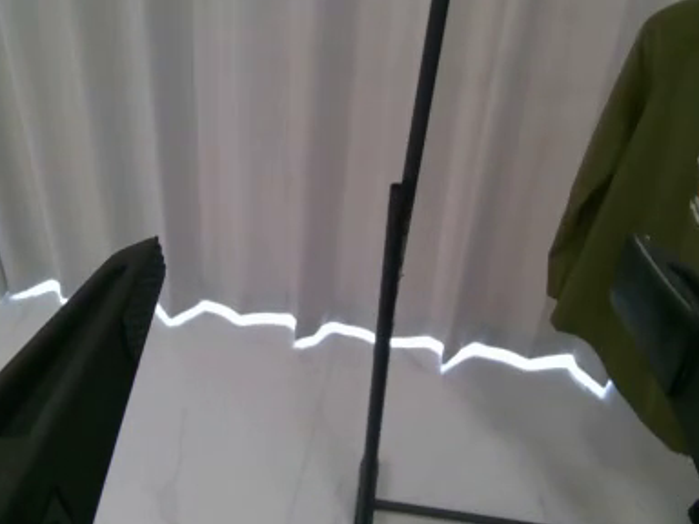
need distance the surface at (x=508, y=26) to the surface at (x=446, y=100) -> 20.5 centimeters
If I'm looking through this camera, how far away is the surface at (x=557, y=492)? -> 128.3 centimeters
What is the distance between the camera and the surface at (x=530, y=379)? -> 159.7 centimeters
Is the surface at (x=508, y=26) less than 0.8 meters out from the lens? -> No
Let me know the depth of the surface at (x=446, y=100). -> 137.5 centimeters
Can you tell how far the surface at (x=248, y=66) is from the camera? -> 140.0 centimeters
